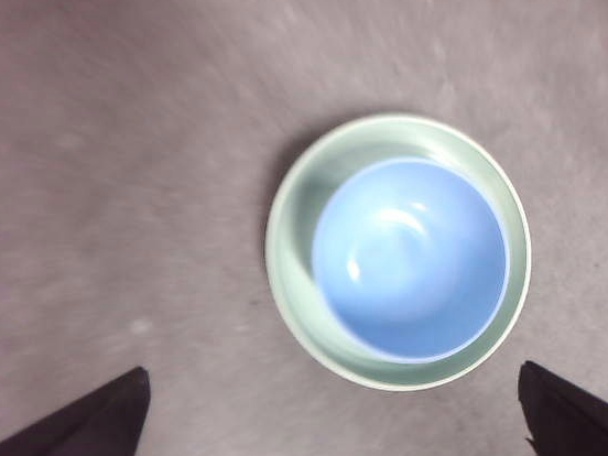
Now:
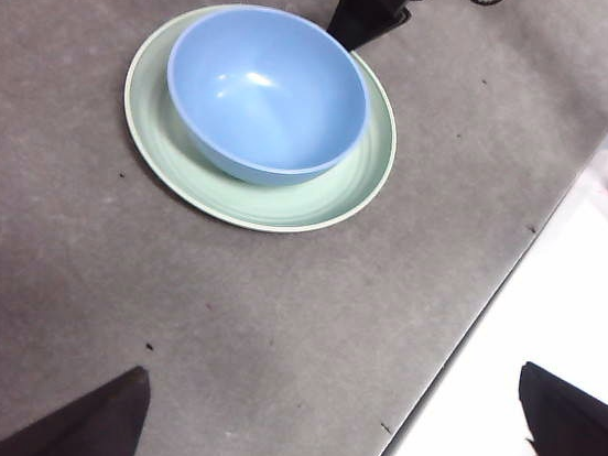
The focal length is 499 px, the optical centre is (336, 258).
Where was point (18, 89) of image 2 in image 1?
[166, 199]
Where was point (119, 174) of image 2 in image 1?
[251, 301]
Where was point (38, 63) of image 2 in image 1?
[185, 167]
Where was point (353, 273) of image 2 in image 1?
[447, 418]
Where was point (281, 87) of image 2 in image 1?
[419, 209]
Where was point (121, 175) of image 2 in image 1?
[253, 303]
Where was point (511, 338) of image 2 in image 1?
out of view
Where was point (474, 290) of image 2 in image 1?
hidden
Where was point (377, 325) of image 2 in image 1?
out of view
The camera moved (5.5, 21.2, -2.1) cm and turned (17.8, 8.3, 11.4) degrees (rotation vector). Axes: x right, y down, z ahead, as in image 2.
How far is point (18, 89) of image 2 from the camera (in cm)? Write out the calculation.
Same point in image 1: (166, 199)
Lens distortion: small
Without the rotation = (166, 199) rotated by (-17.8, -8.3, -11.4) degrees = (82, 402)
Shift in y = 402 − 89 = 313 px
Pixels from centre = 402 − 258 = 144 px
Depth = (focal length × move down − pixels from centre × move ahead) / shift = (499 × 21.2 − 144 × (-2.1)) / 313 = (10578.8 − (-302.4)) / 313 = 10881.2 / 313 = 34.8 cm
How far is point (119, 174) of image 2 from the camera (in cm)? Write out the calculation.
Same point in image 1: (251, 301)
Lens distortion: small
Without the rotation = (251, 301) rotated by (-17.8, -8.3, -11.4) degrees = (191, 498)
Shift in y = 498 − 174 = 324 px
Pixels from centre = 498 − 258 = 240 px
Depth = (focal length × move down − pixels from centre × move ahead) / shift = (499 × 21.2 − 240 × (-2.1)) / 324 = (10578.8 − (-504)) / 324 = 11082.8 / 324 = 34.2 cm
